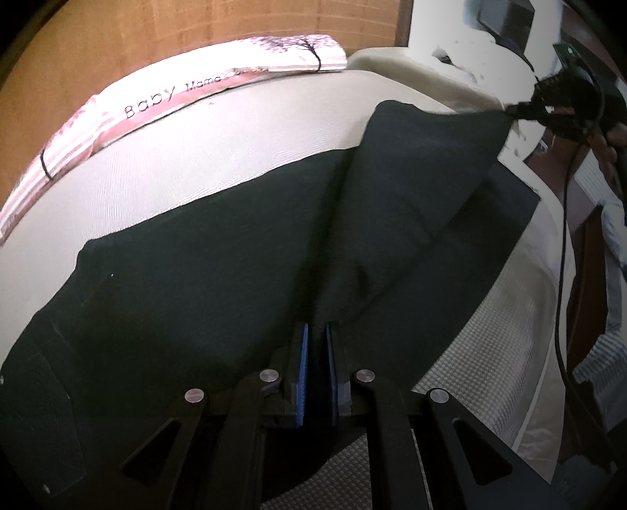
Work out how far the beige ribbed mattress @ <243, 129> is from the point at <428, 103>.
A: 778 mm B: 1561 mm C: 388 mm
C: 388 mm
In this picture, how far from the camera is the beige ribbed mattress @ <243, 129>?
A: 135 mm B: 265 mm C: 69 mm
B: 265 mm
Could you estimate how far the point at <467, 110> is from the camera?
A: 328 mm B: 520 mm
B: 520 mm
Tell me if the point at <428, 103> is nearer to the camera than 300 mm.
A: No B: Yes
A: No
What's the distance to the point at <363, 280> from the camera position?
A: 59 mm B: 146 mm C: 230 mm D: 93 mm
B: 146 mm
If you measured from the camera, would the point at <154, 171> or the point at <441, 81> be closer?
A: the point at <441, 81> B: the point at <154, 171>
B: the point at <154, 171>
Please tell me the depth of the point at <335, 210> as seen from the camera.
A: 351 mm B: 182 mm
B: 182 mm
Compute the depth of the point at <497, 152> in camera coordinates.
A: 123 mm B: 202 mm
B: 202 mm
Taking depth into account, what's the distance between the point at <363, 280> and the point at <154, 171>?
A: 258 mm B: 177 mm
A: 258 mm
